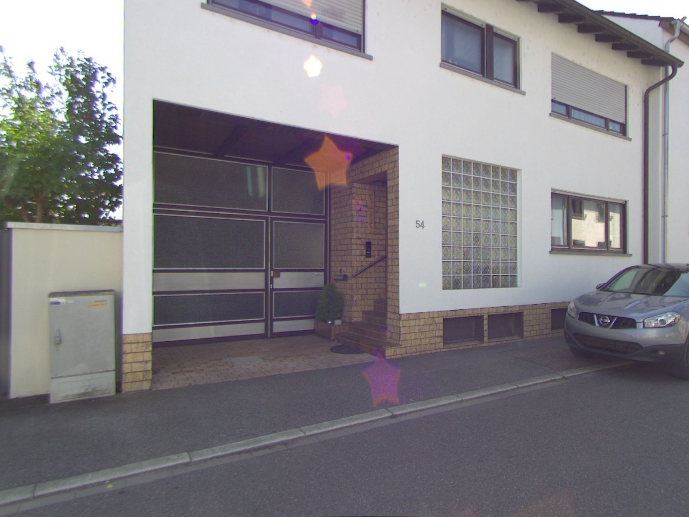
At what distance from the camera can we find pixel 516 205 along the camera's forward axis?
826 centimetres

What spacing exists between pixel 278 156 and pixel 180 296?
9.75 feet

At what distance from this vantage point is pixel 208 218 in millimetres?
7860

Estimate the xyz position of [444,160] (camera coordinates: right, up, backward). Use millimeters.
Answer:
(1792, 1678, -7501)

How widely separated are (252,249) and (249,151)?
1753 mm

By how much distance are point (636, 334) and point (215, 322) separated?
22.2ft

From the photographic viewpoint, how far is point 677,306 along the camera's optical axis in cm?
562

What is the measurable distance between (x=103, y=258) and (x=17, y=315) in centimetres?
98

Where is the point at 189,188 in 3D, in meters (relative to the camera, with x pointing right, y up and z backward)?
(-2.72, 1.19, -7.68)

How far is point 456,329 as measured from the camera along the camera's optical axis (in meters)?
7.66

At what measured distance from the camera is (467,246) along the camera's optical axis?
7659mm

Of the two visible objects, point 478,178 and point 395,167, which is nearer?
point 395,167

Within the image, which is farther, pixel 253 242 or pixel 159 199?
pixel 253 242

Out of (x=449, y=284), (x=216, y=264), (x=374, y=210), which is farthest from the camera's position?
(x=374, y=210)

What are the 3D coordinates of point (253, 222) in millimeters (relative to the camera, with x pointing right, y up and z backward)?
(-1723, 660, -8249)

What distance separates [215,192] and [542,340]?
6722mm

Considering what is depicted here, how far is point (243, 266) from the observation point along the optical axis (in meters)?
8.15

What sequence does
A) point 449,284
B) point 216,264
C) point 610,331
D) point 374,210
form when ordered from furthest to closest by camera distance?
point 374,210 > point 216,264 > point 449,284 > point 610,331

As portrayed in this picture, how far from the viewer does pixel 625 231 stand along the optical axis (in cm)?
1020

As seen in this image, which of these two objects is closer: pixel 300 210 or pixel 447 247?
pixel 447 247

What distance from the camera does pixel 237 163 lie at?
8210mm

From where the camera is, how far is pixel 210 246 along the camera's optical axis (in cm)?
785

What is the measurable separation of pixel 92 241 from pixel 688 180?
1418 centimetres
